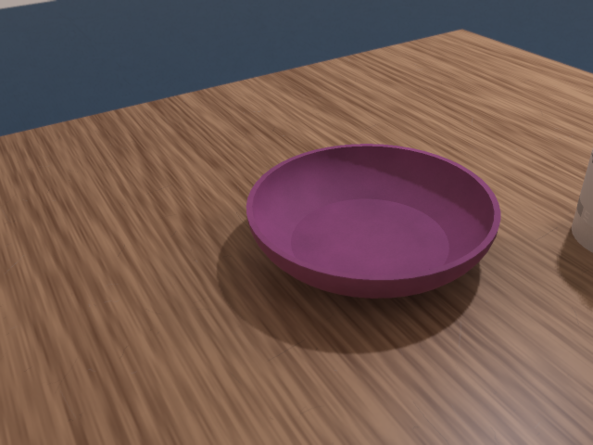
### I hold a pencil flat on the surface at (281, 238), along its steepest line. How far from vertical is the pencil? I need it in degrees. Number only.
55

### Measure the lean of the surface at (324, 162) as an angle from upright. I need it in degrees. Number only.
19

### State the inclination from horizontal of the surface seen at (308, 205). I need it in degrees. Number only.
33

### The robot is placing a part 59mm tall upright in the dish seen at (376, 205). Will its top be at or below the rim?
no

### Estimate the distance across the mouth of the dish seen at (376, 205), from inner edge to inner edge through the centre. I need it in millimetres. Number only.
133

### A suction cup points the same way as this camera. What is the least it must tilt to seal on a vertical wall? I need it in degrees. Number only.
34

